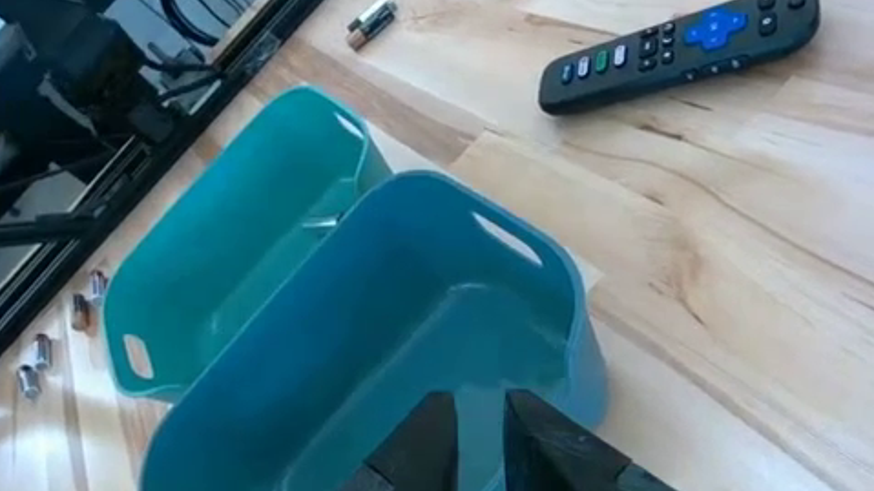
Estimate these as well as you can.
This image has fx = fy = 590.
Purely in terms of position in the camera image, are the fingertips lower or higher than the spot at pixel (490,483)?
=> higher
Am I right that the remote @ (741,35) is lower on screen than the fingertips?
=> no
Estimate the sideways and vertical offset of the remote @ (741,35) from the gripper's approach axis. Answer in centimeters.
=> right by 14.7, up by 8.5
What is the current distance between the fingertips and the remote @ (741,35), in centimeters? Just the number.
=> 28.0
